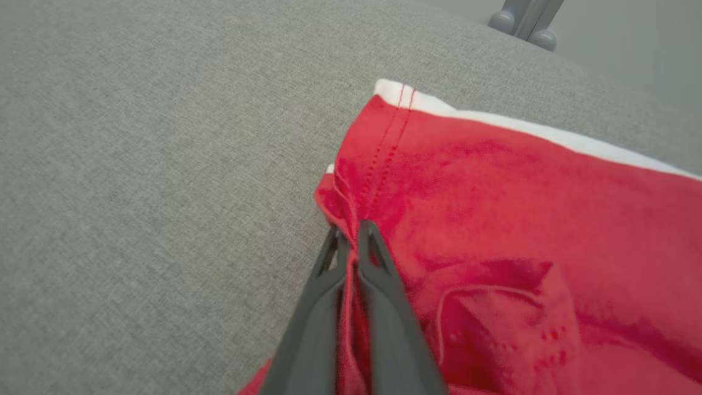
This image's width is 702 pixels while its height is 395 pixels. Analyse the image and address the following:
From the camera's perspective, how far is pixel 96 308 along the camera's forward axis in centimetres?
11.8

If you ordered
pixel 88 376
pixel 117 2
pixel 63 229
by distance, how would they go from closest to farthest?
pixel 88 376
pixel 63 229
pixel 117 2

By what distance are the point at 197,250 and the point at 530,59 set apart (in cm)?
24.7

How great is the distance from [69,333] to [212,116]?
12.0 cm

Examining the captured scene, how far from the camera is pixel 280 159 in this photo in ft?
0.507

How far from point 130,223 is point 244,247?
0.187 ft

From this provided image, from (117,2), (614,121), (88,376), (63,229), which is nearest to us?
(88,376)

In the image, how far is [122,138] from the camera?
0.522ft

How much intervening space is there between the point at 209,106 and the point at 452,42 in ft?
0.557

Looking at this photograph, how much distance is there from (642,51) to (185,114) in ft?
1.924

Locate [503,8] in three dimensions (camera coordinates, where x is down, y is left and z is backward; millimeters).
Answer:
(-301, -244, -489)

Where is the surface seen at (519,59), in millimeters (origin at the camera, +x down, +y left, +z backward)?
(-97, -119, -216)

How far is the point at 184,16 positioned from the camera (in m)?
0.218

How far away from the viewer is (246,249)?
13.1 centimetres

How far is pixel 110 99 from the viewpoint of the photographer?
17.3 centimetres

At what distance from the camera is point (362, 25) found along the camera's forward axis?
8.73 inches

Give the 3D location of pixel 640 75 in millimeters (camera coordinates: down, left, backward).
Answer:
(-180, -426, -443)

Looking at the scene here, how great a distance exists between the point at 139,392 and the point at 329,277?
9.4cm

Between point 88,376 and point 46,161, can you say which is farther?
point 46,161

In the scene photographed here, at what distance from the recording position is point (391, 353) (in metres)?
0.060

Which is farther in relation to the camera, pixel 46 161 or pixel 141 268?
pixel 46 161

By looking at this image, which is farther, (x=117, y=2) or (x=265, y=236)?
(x=117, y=2)
